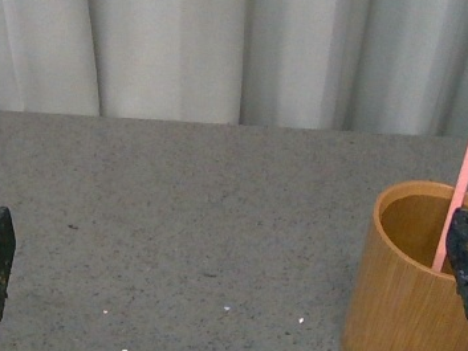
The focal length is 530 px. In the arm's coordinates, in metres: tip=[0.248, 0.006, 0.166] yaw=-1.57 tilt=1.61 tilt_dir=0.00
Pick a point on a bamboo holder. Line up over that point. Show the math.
Bamboo holder: at (410, 345)
Spot straight below the gripper: below the picture
Error right in the picture ≈ 0.123 m
Error up in the picture ≈ 0.127 m
Picture right, in the arm's axes = (cos(yaw), sin(yaw)) = (cos(-1.57), sin(-1.57)) = (0.001, -1.000)
Picture up, in the arm's axes = (-sin(yaw), cos(yaw)) = (1.000, 0.001)
Move = error right × picture right + error up × picture up = 0.123 × (0.001, -1.000) + 0.127 × (1.000, 0.001) = (0.127, -0.123) m
Target = tip + move = (0.248, 0.006) + (0.127, -0.123) = (0.375, -0.117) m
Length of the move = √(0.127² + (-0.123)²) = 0.177 m
Lined up already (within 0.02 m)? 0.177 ≥ 0.02, so no
